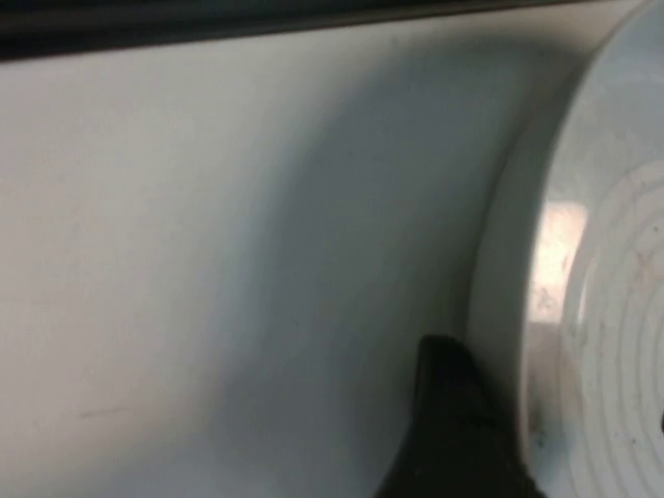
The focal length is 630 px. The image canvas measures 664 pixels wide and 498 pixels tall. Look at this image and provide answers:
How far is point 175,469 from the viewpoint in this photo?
0.100m

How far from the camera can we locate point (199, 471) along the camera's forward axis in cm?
10.1

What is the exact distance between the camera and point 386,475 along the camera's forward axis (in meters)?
0.068

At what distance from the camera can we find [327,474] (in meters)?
0.111

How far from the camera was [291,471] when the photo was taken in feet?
0.354

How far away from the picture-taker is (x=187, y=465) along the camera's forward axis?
101mm

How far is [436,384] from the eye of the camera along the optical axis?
95 mm

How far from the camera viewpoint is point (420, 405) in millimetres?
89

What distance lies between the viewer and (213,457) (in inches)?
4.05
